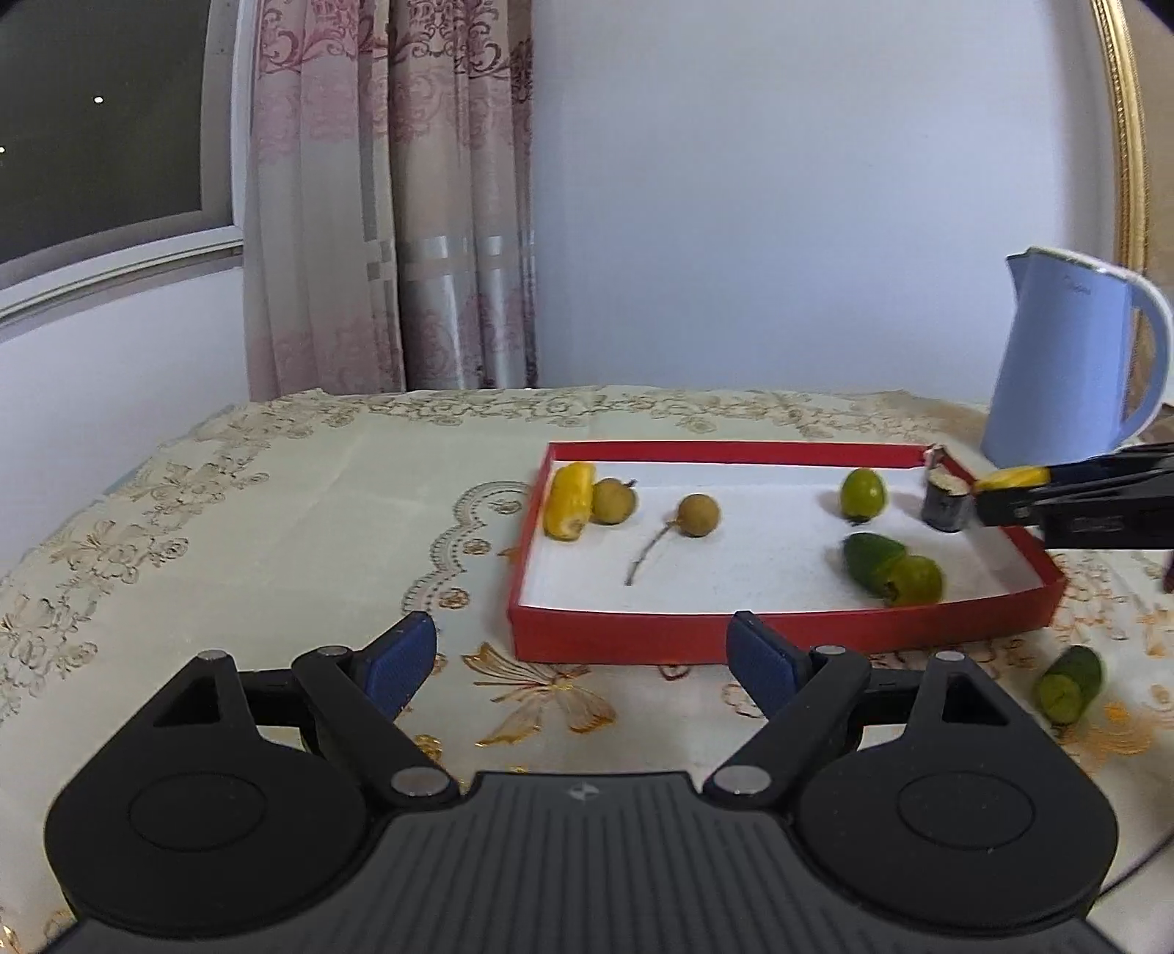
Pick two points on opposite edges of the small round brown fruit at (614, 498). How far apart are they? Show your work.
Actual span ≈ 2.9 cm
Edge pixels: (614, 478), (614, 524)
Span in pixels = 524 − 478 = 46 px
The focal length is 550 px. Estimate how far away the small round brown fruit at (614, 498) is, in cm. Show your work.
Distance = focal length × actual span / span in pixels = 550 × 2.9 / 46 = 34.7 cm
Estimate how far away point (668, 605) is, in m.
0.281
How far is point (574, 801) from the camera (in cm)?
5.7
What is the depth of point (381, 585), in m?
0.301
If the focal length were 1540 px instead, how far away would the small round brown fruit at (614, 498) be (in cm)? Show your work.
Distance = focal length × actual span / span in pixels = 1540 × 2.9 / 46 = 97.1 cm
